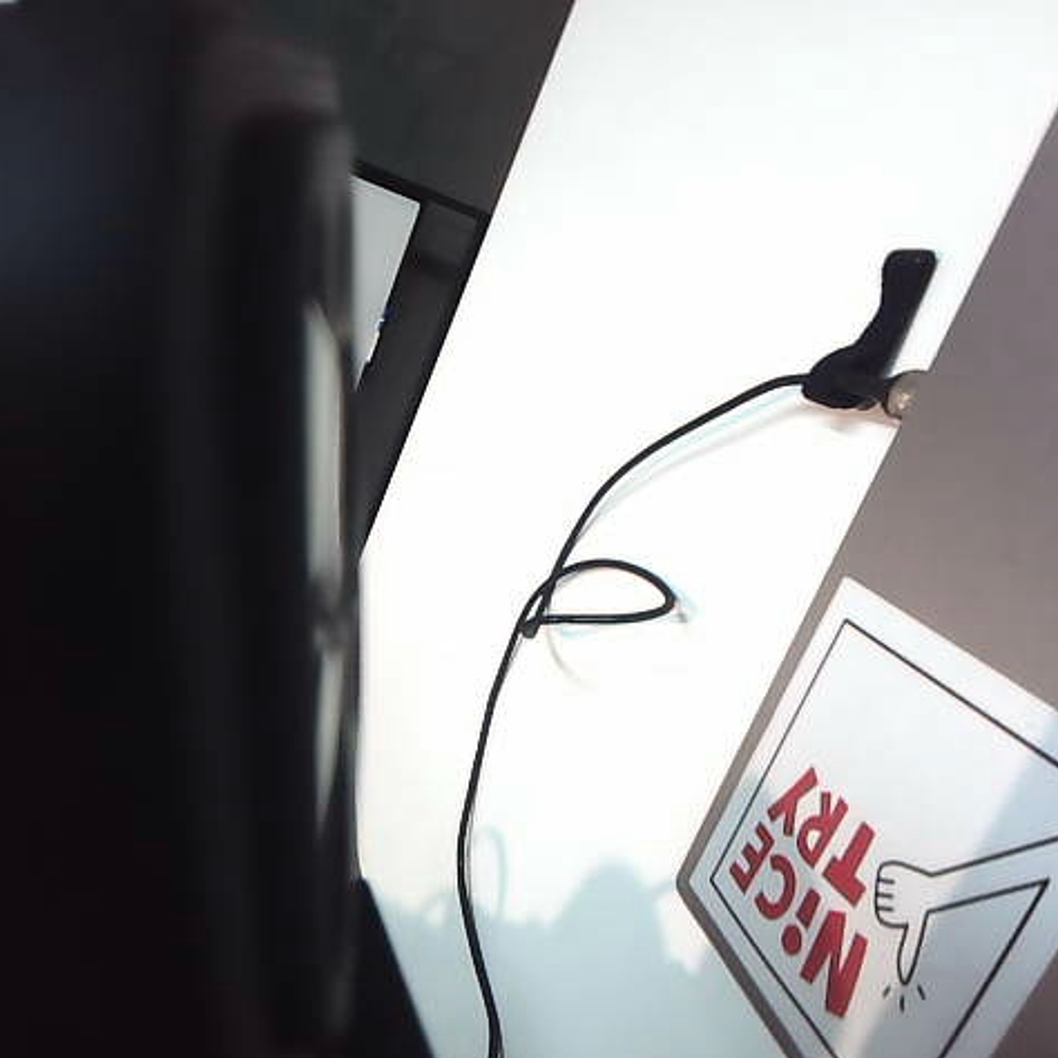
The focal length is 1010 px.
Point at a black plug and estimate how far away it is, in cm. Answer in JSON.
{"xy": [864, 344], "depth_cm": 28.9}
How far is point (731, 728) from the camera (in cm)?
30.5
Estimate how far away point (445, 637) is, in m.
0.57
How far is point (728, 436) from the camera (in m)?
0.35
